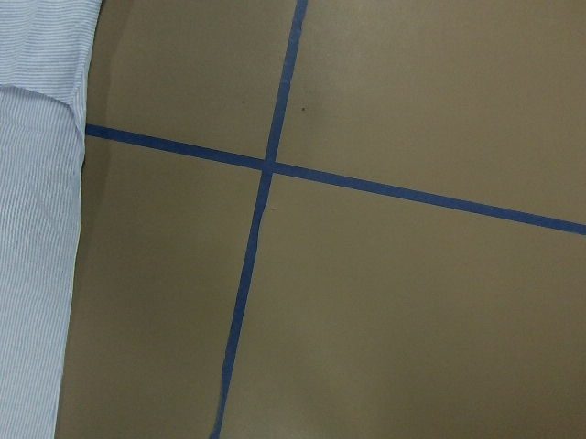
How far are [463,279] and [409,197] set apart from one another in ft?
0.316

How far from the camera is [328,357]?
15.64 inches

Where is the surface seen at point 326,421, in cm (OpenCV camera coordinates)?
(3.0, 19.2, 40.0)

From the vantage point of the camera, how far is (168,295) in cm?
38.1

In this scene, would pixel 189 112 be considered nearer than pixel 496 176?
Yes

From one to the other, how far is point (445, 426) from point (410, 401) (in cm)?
4.5

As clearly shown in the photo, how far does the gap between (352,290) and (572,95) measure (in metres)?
0.287

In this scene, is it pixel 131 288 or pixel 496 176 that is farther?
pixel 496 176

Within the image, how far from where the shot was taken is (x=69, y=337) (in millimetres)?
373

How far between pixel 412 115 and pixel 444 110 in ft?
0.104

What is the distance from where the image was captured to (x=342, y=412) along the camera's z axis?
1.315 ft

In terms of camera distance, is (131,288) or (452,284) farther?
(452,284)

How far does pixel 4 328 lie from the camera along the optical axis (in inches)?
14.43

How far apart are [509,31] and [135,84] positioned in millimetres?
350

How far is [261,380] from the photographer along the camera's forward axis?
1.286 feet

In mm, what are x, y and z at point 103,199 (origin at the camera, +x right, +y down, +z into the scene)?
(-167, -16, 372)

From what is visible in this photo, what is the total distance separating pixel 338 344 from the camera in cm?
39.8

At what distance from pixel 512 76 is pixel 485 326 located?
0.243 meters

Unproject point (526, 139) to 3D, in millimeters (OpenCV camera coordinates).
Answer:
(225, -76, 408)

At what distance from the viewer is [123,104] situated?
37.1 centimetres

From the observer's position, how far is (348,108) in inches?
15.35
